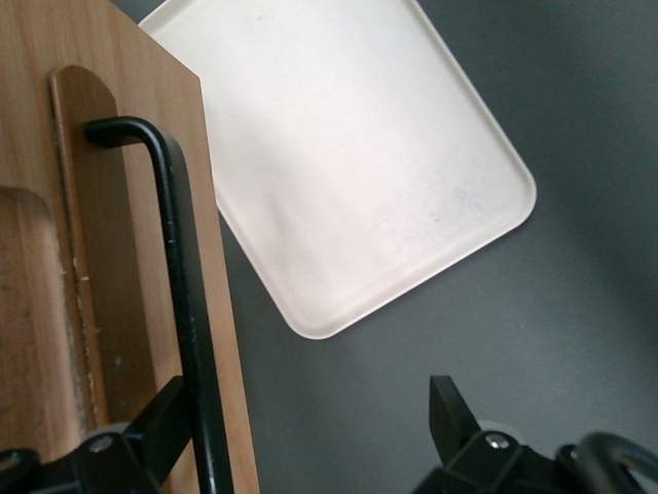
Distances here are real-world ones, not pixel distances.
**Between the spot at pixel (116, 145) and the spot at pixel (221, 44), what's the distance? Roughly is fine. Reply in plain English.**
They're about 32cm apart.

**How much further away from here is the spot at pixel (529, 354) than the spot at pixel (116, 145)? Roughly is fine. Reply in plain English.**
22cm.

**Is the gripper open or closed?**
Open

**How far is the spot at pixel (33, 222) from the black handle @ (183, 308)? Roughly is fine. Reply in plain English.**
It comes to 6cm.

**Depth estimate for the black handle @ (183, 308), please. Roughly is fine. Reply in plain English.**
Roughly 13cm from the viewpoint.

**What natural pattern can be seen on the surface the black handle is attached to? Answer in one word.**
Woodgrain

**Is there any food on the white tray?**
No

